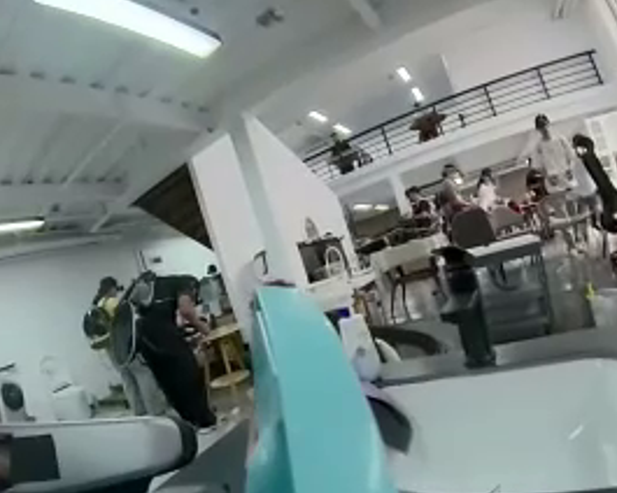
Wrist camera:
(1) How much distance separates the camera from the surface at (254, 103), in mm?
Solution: about 3233 millimetres
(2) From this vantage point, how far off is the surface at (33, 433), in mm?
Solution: about 108 millimetres
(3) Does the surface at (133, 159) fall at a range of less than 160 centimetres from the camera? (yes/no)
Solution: no
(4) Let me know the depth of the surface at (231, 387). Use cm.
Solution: about 277.7 centimetres
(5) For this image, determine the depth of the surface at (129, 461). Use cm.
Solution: about 11.9 centimetres
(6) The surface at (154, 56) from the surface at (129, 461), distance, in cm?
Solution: about 301.2 centimetres
